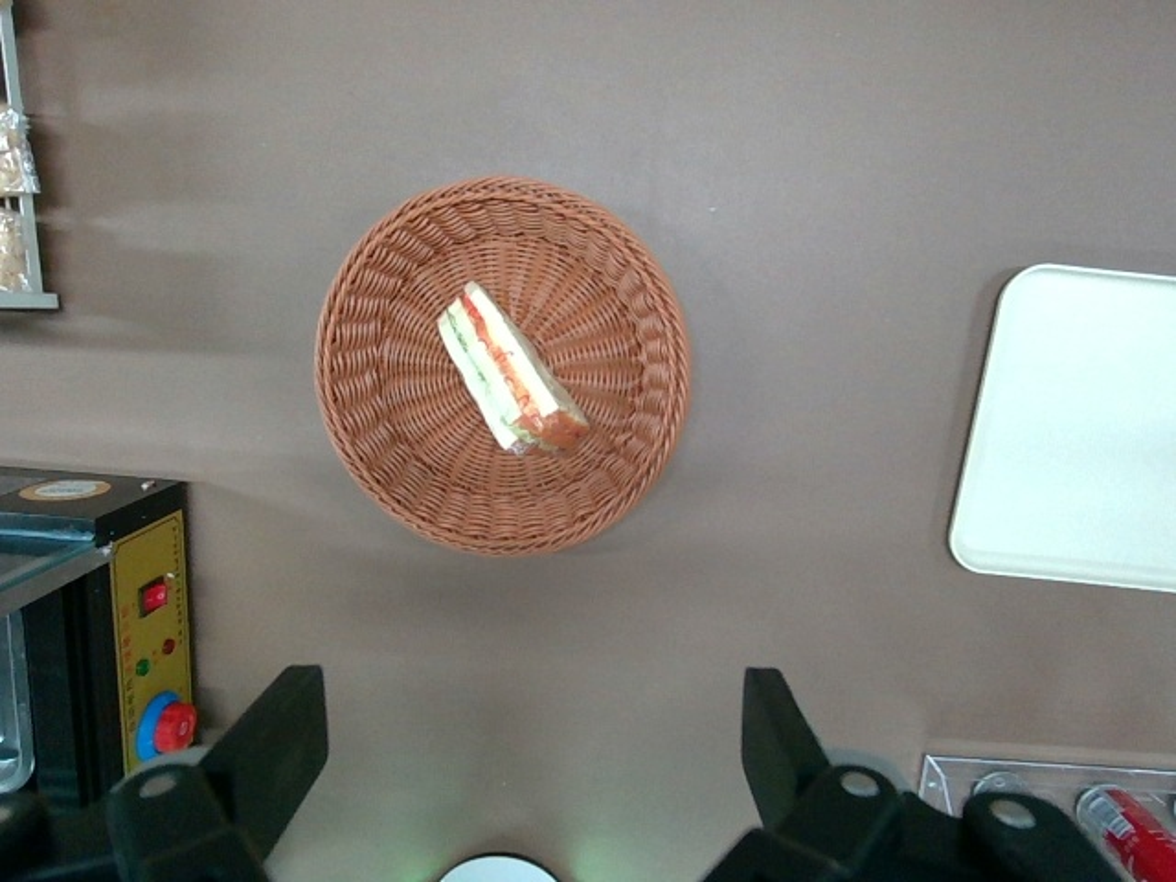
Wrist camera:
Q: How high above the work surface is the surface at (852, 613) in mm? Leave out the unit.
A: 0
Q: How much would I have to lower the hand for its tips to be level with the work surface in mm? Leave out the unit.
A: 455
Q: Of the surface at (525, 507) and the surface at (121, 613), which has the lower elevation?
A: surface at (525, 507)
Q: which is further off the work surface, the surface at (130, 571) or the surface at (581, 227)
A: surface at (130, 571)
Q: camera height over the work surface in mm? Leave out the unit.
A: 605
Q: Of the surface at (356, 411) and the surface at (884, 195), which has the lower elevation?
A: surface at (884, 195)
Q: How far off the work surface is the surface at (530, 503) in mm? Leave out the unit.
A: 20
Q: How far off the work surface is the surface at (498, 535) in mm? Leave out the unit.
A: 44
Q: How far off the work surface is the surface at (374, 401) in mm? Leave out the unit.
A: 17
